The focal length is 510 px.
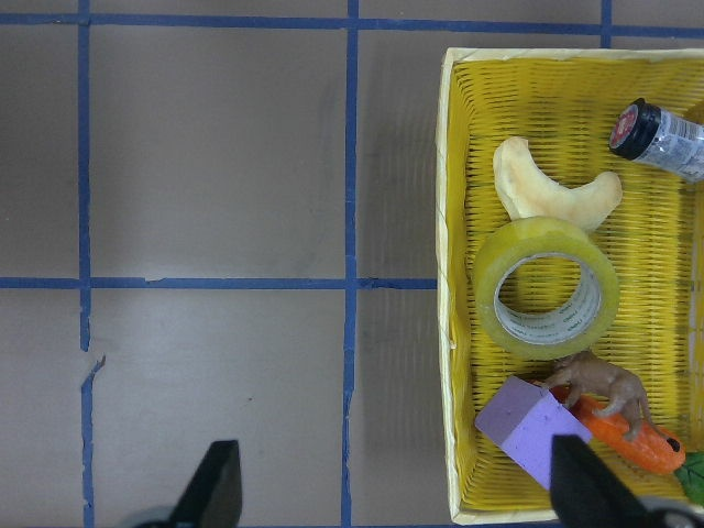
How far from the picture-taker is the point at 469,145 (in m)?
0.471

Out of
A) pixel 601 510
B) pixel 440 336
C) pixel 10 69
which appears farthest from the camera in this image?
pixel 10 69

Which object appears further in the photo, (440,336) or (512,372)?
(512,372)

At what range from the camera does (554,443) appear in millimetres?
143

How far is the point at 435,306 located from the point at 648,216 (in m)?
0.216

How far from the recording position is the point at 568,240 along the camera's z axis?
0.393 m

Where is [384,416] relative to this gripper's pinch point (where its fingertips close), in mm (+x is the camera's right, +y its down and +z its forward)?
(17, 86, 326)

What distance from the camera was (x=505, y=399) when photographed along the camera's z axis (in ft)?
1.478

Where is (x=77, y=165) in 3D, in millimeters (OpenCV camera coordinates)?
(-252, -92, 465)

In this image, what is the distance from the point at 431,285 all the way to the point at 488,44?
0.752ft

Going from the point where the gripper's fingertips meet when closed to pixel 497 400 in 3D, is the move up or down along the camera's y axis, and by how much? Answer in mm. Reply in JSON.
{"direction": "down", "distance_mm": 64}

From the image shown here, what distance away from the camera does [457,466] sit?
0.411 m

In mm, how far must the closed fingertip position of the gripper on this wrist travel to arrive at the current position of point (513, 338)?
289

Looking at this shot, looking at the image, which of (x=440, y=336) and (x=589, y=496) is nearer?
(x=589, y=496)

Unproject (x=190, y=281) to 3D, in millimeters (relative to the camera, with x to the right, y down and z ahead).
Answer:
(-151, 14, 474)

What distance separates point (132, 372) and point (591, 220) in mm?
437

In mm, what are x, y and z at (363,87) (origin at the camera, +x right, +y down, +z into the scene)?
(9, -164, 469)

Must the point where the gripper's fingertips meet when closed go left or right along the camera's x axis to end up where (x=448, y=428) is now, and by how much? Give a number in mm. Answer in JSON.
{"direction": "right", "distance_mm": 63}

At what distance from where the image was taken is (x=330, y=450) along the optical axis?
19.17 inches

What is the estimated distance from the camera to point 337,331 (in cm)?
48.1

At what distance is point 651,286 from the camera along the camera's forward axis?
479 millimetres

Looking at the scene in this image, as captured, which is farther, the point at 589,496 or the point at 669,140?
the point at 669,140

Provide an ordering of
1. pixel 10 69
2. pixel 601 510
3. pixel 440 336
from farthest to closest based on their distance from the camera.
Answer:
pixel 10 69 > pixel 440 336 > pixel 601 510

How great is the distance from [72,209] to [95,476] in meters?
0.253

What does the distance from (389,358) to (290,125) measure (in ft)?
0.771

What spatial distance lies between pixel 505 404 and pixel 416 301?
0.119 metres

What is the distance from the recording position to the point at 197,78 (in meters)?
0.464
